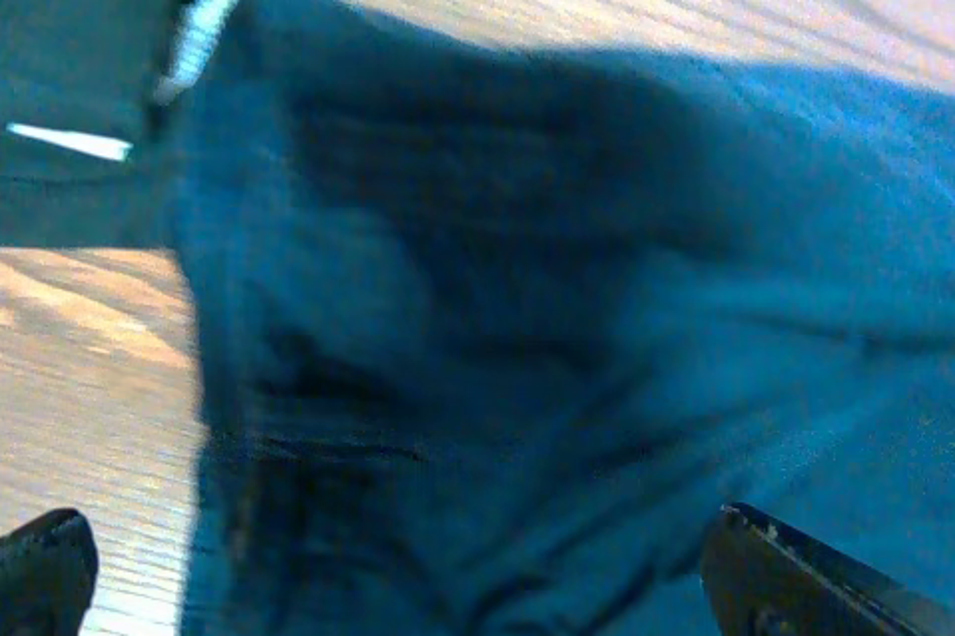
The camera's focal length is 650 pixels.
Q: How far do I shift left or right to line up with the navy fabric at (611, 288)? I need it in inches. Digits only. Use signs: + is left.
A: -3.0
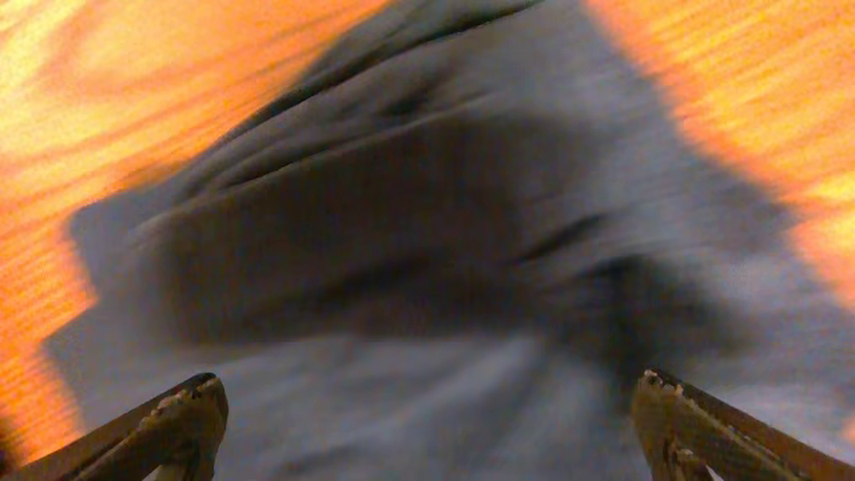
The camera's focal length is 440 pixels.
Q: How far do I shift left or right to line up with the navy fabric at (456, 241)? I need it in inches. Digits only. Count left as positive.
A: -0.5
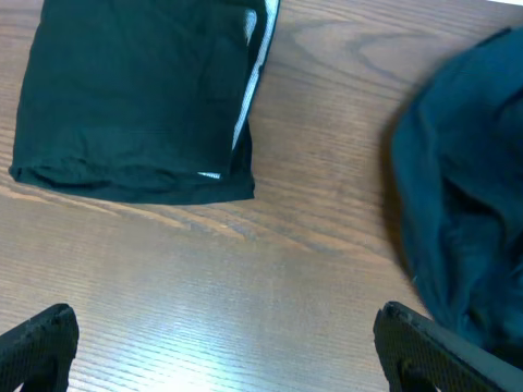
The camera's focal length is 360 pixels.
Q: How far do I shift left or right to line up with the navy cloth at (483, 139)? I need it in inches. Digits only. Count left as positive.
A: -11.1
